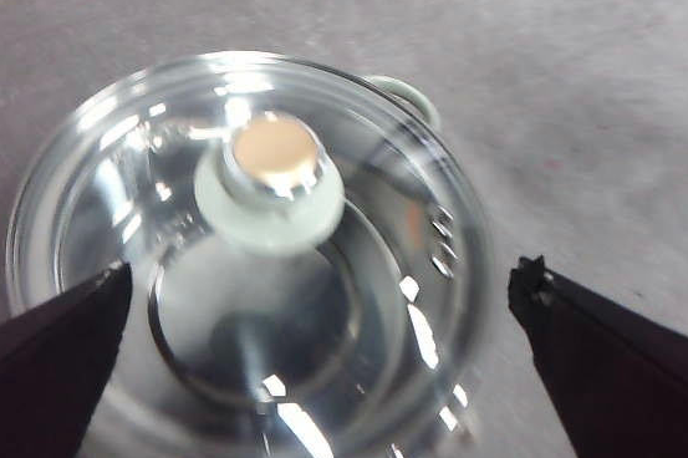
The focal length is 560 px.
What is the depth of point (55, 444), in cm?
10.0
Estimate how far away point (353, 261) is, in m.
0.408
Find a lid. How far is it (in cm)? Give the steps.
Position in the image: (296, 225)
Opposite edges: (8, 255), (488, 258)
Apparent span = √((488 − 8)² + (258 − 255)²) = 480 px
Actual span ≈ 24.5 cm
Depth = focal length × actual span ÷ apparent span = 560 × 24.5 ÷ 480 = 28.6 cm
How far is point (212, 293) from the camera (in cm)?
39.6
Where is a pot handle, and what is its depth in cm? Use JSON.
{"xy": [402, 90], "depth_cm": 40.5}
